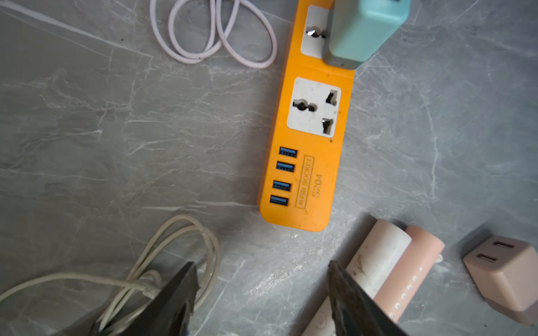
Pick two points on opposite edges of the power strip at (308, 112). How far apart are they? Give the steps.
Real span ≈ 4.9 cm
Edges: (276, 107), (346, 119)
Span in pixels = √((346 − 276)² + (119 − 107)²) = 71 px
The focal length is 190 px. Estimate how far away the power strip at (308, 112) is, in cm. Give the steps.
Distance from the camera = focal length × real span / span in pixels = 190 × 4.9 / 71 = 13.1 cm
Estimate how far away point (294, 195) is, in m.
0.126
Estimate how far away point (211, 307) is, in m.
0.150
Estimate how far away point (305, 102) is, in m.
0.130
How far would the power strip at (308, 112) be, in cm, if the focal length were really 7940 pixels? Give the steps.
Distance from the camera = focal length × real span / span in pixels = 7940 × 4.9 / 71 = 548.0 cm
